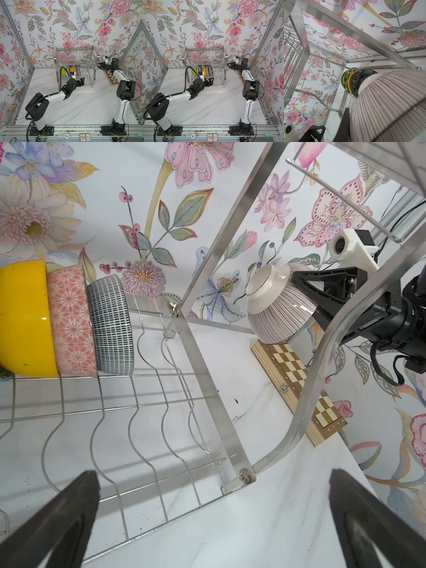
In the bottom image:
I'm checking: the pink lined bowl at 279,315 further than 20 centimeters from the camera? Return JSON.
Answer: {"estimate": true}
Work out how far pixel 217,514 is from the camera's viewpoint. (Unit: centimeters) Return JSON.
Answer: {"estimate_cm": 30.0}
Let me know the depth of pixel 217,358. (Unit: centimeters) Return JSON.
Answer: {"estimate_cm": 49.4}
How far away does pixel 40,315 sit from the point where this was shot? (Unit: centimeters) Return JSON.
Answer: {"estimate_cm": 20.1}
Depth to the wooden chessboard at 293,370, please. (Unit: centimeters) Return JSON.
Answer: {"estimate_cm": 56.2}
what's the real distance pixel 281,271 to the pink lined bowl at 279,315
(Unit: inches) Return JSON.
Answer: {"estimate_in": 2.0}
